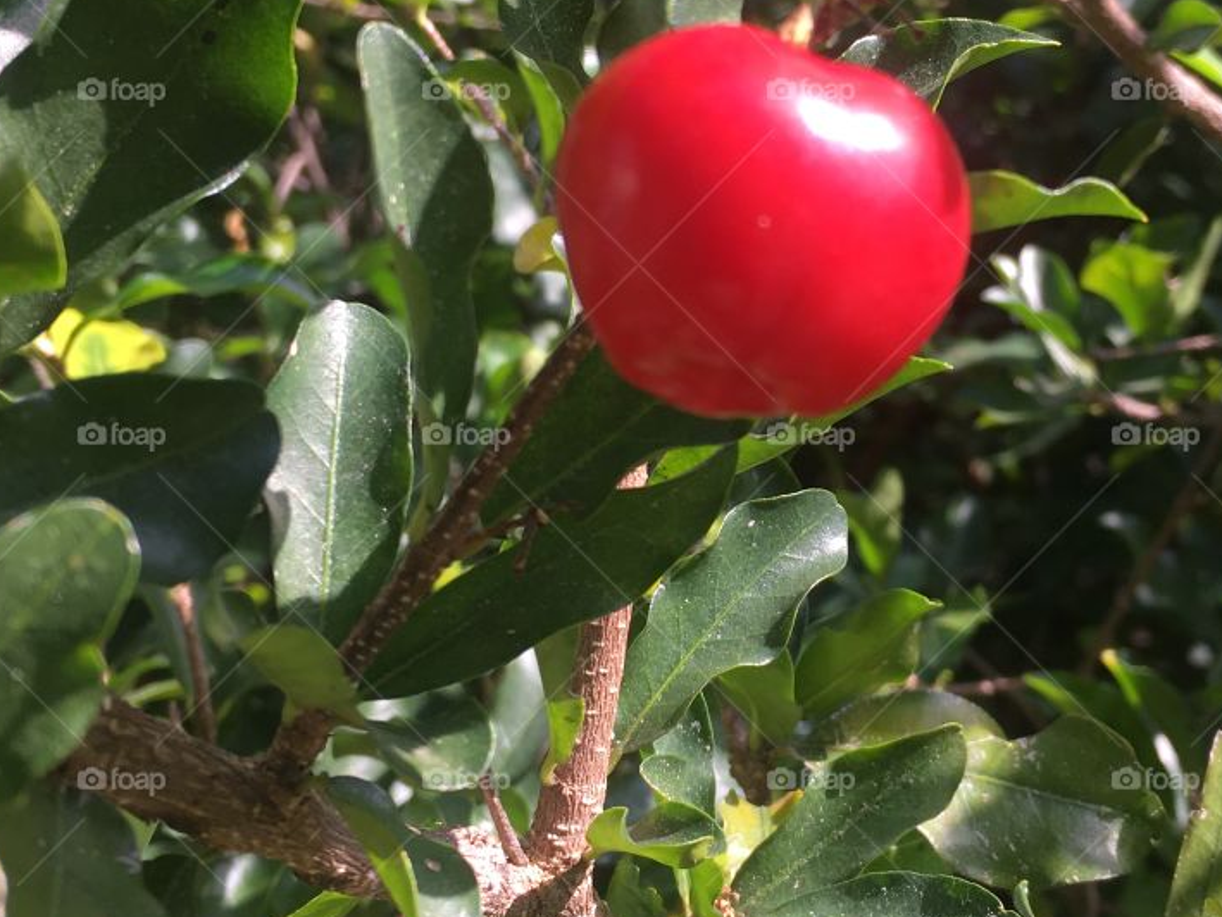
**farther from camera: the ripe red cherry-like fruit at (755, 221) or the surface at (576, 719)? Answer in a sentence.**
When the ripe red cherry-like fruit at (755, 221) and the surface at (576, 719) are compared by camera distance, the farther is the surface at (576, 719).

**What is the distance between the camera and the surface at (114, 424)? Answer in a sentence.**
The surface at (114, 424) lies at roughly 0.127 metres from the camera.

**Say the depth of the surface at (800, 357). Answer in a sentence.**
Measured from the camera, the surface at (800, 357) is 0.123 metres away.

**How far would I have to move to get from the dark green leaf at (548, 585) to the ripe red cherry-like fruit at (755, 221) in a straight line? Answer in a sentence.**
The ripe red cherry-like fruit at (755, 221) lies at a distance from the dark green leaf at (548, 585) of about 0.028 metres.

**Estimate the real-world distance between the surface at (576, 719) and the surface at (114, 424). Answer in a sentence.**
A string stretched from the surface at (576, 719) to the surface at (114, 424) would measure 0.039 metres.

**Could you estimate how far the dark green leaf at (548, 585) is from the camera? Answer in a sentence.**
The photo places the dark green leaf at (548, 585) at a depth of 0.136 metres.

